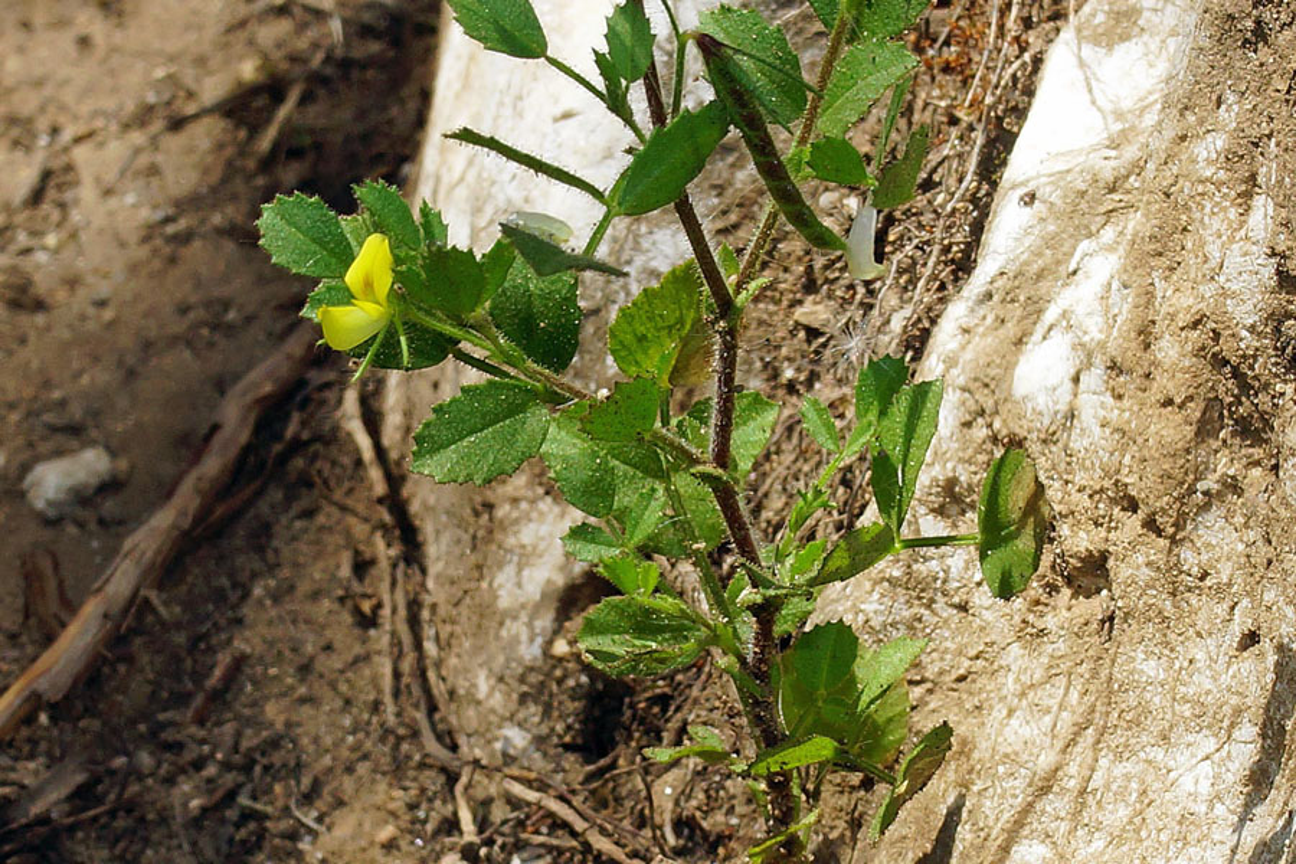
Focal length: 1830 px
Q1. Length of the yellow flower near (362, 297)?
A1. 1.2 cm

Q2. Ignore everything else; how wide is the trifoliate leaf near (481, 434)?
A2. 1.0 cm

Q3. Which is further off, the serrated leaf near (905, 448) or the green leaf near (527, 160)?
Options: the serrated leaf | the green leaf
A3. the serrated leaf

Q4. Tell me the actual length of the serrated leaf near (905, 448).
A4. 1.6 cm

